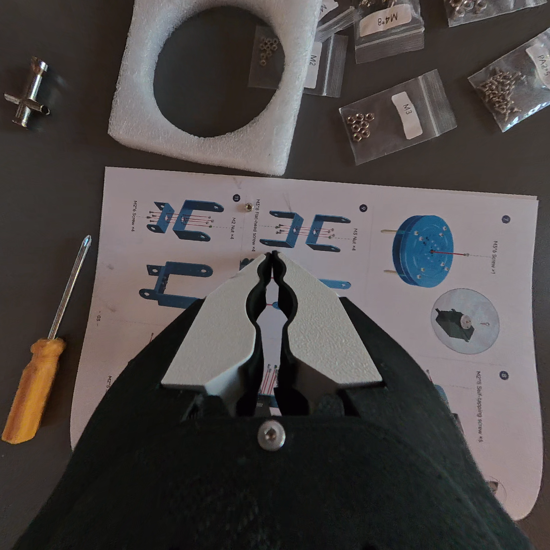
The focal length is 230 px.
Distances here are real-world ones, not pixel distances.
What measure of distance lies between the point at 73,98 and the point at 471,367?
12.69 inches

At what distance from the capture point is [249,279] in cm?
10.7

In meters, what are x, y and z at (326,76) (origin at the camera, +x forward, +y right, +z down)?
(0.153, 0.034, -0.131)

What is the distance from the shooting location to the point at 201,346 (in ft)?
0.25

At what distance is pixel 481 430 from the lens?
14.0 cm

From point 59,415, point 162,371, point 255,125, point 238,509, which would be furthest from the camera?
point 59,415

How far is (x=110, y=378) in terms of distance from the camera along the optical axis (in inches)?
6.25

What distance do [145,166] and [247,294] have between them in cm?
13.0

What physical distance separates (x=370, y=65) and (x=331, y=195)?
88 mm

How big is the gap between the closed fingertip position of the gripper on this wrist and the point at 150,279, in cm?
8.6

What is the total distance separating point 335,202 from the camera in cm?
15.3

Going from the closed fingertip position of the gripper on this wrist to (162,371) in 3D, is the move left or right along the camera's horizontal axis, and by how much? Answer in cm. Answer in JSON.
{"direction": "left", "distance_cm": 3.1}

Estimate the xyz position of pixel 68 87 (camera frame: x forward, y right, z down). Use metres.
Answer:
(0.163, -0.146, -0.132)

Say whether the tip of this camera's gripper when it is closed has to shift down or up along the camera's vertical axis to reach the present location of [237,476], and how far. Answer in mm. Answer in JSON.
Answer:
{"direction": "down", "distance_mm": 52}

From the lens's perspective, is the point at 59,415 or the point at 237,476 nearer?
the point at 237,476

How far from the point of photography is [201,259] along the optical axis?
0.515 feet

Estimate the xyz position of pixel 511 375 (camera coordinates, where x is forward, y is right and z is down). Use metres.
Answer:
(0.143, 0.147, 0.063)

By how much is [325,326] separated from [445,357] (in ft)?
0.38

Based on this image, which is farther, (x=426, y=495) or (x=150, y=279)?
(x=150, y=279)

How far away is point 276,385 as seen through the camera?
146 millimetres

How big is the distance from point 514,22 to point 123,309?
31.5cm

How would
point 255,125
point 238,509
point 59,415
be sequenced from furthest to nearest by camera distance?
1. point 59,415
2. point 255,125
3. point 238,509

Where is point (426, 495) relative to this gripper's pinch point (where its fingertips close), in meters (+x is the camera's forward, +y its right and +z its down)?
(-0.111, 0.029, 0.053)

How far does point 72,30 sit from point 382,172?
23.8cm

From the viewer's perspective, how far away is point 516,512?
14.2cm

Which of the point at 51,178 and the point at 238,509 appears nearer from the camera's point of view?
the point at 238,509

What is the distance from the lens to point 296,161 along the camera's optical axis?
0.15 m
